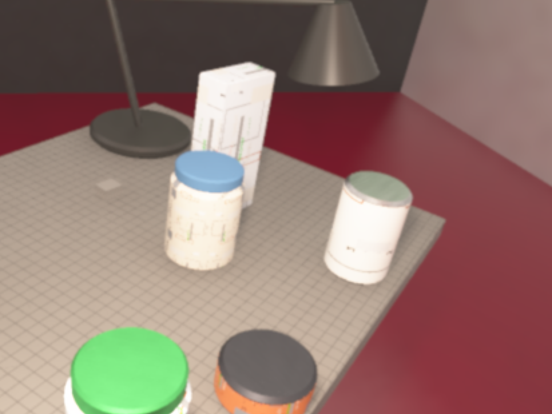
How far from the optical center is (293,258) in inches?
26.98

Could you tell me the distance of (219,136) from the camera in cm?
65.3

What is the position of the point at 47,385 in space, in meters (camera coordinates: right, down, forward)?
(-0.186, 0.145, 0.465)

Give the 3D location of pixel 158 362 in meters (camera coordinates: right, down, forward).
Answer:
(-0.066, 0.087, 0.322)

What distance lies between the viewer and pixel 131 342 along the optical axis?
0.331m

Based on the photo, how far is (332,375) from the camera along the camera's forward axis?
53.4cm

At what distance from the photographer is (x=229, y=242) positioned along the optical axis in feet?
2.054

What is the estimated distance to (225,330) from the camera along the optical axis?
0.559m

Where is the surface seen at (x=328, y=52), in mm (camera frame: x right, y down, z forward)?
(65, -193, 739)

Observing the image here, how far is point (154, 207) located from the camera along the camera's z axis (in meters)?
0.726

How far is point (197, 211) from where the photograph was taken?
58.8 cm

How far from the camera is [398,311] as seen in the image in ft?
7.133

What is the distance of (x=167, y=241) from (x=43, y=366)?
19.5 cm
